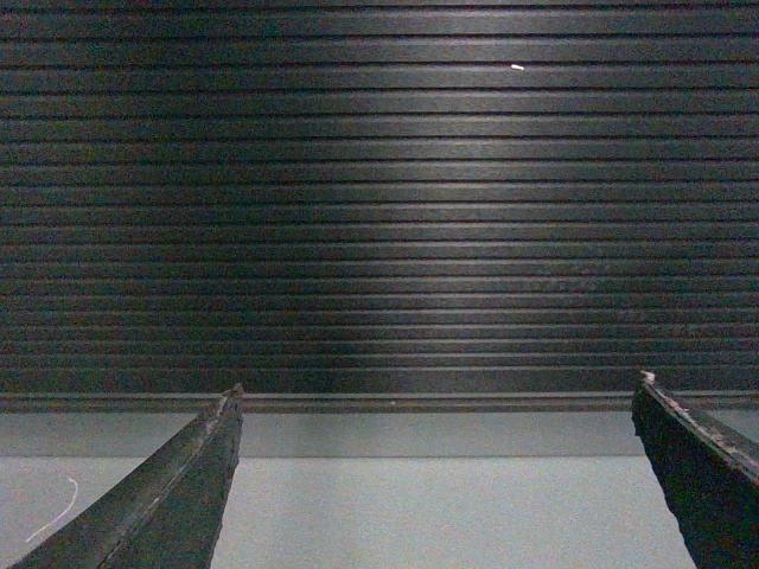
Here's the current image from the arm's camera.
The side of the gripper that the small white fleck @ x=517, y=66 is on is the right.
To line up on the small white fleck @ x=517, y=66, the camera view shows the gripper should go up.
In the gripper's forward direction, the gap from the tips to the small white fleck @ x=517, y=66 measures 0.41 m.
